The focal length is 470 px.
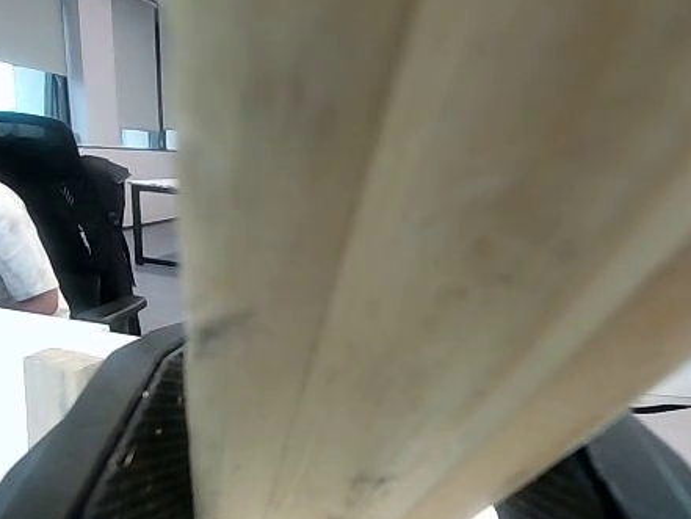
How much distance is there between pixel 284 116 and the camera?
0.172 feet

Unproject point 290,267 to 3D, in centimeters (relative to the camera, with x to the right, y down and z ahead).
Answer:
(-0.7, 0.1, 5.7)

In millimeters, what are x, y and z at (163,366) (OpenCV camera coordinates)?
(-25, 15, 65)

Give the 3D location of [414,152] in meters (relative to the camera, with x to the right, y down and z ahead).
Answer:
(0.007, -0.011, 0.053)

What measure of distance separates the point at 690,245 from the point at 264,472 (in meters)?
0.057

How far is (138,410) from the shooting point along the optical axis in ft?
0.191

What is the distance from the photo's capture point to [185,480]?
0.220ft

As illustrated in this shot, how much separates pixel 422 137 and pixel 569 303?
0.022 meters

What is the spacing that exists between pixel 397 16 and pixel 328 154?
0.015m

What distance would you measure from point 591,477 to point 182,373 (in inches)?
2.12

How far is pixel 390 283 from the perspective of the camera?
0.183ft

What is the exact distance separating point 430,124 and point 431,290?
0.018m

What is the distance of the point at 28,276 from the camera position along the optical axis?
103.6 centimetres

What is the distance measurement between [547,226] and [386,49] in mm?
24

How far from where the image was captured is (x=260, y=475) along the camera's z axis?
0.065 meters

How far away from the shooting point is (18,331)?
0.805 m

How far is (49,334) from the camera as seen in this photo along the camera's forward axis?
2.628ft

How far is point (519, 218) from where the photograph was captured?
0.047 meters
